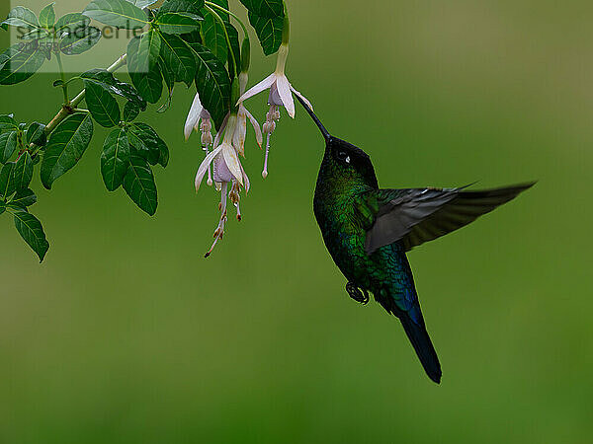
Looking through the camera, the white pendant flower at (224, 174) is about 376 millimetres away.
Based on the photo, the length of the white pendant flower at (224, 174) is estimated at 50 millimetres.
